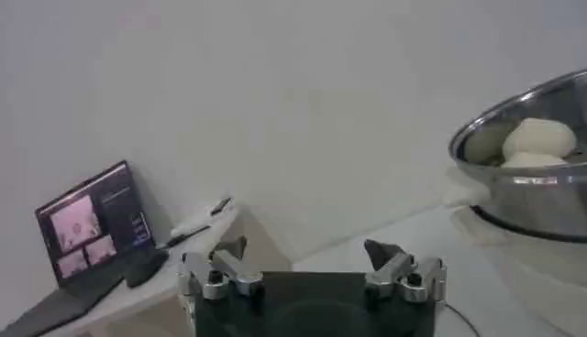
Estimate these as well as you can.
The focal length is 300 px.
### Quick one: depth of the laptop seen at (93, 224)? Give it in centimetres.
Somewhere near 86.1 centimetres.

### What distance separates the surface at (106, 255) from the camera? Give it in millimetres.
Estimated at 849 millimetres.

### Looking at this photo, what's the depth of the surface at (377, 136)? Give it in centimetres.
Somewhere near 70.5 centimetres.

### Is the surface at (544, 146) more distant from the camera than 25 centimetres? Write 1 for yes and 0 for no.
1

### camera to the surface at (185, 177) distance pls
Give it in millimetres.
Looks like 823 millimetres.

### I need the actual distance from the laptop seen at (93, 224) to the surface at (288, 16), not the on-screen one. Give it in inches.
Straight line: 30.5 inches.

